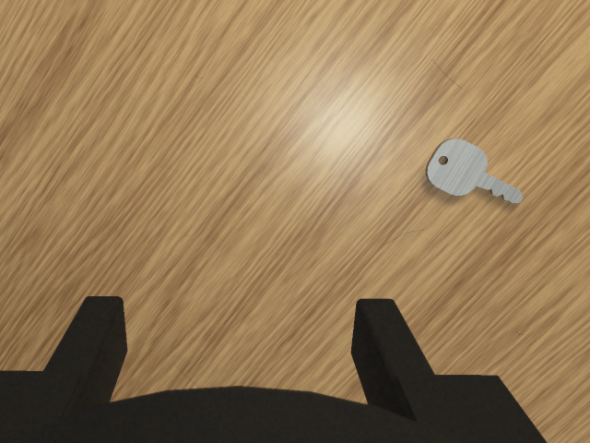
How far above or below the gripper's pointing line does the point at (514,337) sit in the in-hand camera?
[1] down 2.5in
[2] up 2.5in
1
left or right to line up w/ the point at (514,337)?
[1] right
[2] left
1
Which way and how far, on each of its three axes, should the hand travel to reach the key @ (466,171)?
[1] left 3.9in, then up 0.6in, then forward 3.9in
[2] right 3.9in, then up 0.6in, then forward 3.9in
2
